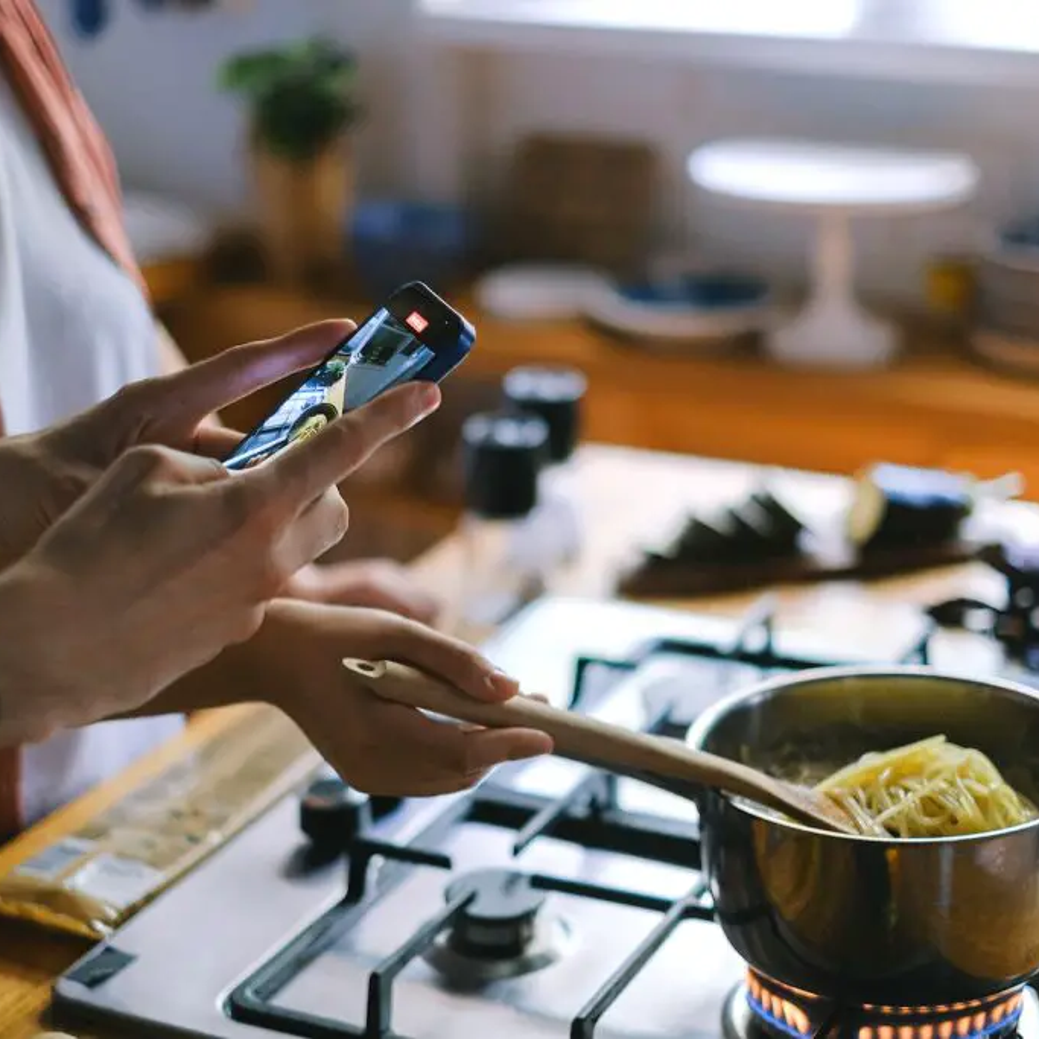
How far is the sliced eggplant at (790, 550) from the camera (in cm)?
168.8
